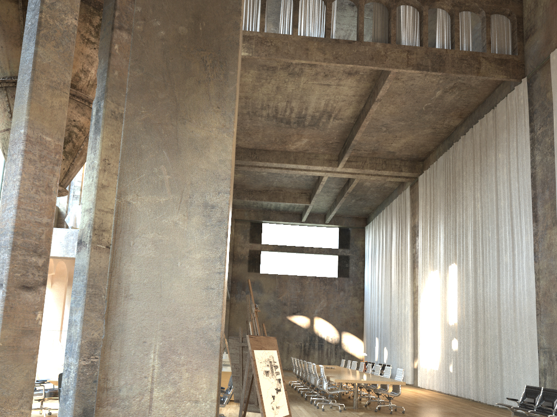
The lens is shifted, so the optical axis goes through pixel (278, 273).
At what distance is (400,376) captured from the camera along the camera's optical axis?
37.0 feet

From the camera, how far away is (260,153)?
64.4ft

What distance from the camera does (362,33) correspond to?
1265 centimetres

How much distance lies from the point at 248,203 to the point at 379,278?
849 cm

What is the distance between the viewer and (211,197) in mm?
4663

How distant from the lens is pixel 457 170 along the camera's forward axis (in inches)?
643

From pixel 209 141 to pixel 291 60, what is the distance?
29.0ft

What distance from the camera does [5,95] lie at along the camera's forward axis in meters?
6.67

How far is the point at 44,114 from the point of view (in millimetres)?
3962

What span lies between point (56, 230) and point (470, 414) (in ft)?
36.3

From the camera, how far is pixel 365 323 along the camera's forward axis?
1081 inches

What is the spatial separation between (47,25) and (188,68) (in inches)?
51.7

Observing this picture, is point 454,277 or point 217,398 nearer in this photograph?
point 217,398

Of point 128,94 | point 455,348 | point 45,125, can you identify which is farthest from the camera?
point 455,348

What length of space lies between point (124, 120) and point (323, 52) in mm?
9279

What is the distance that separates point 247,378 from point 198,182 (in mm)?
2898

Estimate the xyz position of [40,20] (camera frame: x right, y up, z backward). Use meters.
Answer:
(-1.99, 2.11, -4.00)

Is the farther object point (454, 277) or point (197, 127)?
point (454, 277)

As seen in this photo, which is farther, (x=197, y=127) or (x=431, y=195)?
(x=431, y=195)

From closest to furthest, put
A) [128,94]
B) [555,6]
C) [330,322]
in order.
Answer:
[128,94], [555,6], [330,322]

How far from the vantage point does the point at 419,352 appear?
62.0ft

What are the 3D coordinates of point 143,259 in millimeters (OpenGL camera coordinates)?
(-1276, 131, -4529)

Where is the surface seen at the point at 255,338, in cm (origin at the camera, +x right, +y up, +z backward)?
(-22, -63, -462)
